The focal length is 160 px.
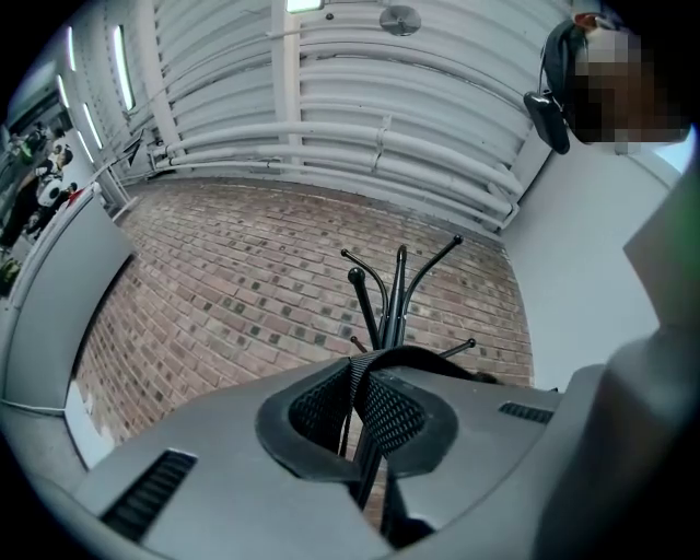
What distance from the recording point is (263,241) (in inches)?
32.13

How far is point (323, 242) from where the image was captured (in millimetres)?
851

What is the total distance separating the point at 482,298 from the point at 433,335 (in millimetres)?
420

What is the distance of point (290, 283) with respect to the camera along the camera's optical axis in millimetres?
698

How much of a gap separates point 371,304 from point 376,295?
5.0cm

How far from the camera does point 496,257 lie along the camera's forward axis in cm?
96.6

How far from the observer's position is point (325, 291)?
0.695m

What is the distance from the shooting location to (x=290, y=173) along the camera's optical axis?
120.6 centimetres

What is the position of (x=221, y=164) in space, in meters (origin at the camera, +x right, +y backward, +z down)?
(-1.140, -1.078, -1.022)

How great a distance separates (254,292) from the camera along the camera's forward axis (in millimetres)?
656

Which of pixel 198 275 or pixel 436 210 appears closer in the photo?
pixel 198 275

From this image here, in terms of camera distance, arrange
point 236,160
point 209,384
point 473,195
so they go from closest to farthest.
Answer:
point 209,384
point 473,195
point 236,160

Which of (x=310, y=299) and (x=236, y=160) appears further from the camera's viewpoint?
(x=236, y=160)

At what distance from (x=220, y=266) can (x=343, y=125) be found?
41.51 inches

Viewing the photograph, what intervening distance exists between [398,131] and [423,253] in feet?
3.212

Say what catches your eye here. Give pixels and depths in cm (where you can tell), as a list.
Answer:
- strap [410,356]
- coat rack [399,296]: 36.5 cm

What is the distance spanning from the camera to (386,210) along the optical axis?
1.078 meters

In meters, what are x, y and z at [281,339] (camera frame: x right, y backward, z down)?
(-0.250, -0.567, 0.227)
